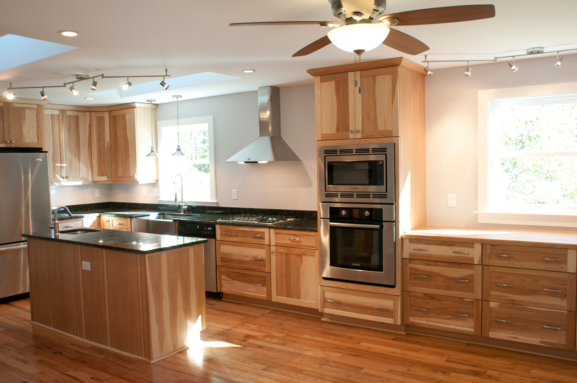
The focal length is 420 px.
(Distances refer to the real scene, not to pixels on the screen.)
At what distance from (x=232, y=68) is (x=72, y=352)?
2683mm

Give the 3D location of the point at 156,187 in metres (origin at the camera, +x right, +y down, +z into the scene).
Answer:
(-1.88, -0.06, 6.05)

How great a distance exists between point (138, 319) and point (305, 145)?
247cm

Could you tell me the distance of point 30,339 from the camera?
11.9 feet

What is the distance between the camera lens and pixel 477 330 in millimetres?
3318

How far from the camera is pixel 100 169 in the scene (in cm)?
610

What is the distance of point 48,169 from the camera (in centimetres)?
509

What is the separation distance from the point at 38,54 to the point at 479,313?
3.98 m

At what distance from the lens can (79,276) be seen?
3525 mm

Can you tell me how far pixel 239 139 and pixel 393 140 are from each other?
2230 mm

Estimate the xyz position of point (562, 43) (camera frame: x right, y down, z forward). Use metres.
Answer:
(2.01, -1.09, 3.11)

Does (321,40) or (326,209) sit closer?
(321,40)

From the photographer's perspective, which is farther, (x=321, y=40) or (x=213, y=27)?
(x=213, y=27)

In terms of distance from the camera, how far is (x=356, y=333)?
369 centimetres

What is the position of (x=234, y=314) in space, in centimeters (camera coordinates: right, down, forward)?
(-54, 123, 424)

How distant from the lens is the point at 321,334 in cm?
368

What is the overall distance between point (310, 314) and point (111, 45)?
9.58ft

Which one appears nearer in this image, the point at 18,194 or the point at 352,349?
the point at 352,349

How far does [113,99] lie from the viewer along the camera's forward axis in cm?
534

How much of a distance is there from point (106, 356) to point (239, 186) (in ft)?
8.27

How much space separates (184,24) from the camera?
101 inches

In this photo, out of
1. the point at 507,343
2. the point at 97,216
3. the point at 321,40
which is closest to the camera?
the point at 321,40

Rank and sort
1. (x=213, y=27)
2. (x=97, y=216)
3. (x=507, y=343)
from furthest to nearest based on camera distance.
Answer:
1. (x=97, y=216)
2. (x=507, y=343)
3. (x=213, y=27)
